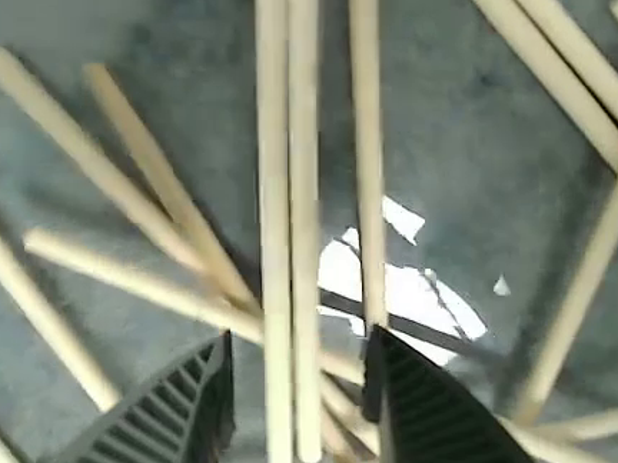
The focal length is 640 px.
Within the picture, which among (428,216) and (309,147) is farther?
(428,216)

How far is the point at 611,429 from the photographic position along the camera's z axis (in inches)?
6.74

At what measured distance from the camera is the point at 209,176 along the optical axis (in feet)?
0.475

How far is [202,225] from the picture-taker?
0.146 metres

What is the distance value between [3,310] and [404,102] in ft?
0.349

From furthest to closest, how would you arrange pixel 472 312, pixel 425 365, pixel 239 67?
pixel 472 312 → pixel 239 67 → pixel 425 365

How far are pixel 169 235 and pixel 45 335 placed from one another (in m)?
0.041

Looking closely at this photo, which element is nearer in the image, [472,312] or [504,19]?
[504,19]

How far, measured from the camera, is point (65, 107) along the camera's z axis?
0.137 meters

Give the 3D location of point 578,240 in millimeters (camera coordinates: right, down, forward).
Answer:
(64, 2, 157)

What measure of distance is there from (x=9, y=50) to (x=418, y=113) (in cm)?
8.7

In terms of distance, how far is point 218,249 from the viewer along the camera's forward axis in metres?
0.148

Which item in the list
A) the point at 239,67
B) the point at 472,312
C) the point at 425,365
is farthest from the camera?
the point at 472,312

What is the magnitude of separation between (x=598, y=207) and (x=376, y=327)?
64mm

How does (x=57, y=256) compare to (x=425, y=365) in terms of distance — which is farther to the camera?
(x=57, y=256)

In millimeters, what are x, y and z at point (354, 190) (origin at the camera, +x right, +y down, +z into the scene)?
(10, -9, 149)

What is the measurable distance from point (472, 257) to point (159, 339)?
0.079 m

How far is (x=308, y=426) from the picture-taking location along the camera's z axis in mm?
145

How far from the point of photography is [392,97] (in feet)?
0.463

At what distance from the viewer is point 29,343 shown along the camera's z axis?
15.8 cm

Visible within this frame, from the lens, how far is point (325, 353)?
157mm

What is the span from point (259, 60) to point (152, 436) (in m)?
0.072

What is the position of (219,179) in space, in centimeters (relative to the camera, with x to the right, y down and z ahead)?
(-2.0, -1.2, 14.5)
